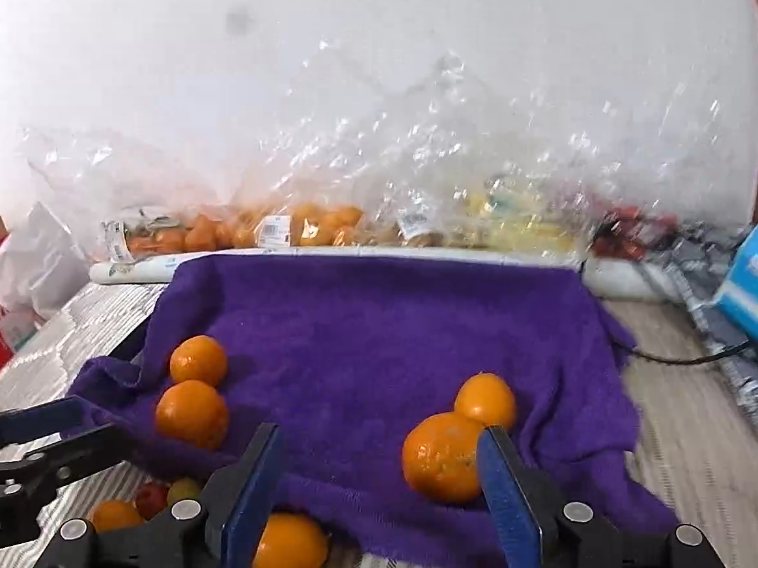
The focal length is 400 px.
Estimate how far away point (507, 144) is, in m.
0.338
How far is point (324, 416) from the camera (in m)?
0.231
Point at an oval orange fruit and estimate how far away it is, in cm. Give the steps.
Position in the image: (486, 399)
Opposite edges: (462, 387), (516, 412)
Size in the image = √((516 - 462)² + (412 - 387)²) = 60 px
Physical size ≈ 3.1 cm
Distance from the camera = focal length × physical size / size in the image = 400 × 3.1 / 60 = 20.7 cm
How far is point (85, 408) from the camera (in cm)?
20.5
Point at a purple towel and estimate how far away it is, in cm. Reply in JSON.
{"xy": [345, 352], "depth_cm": 27.6}
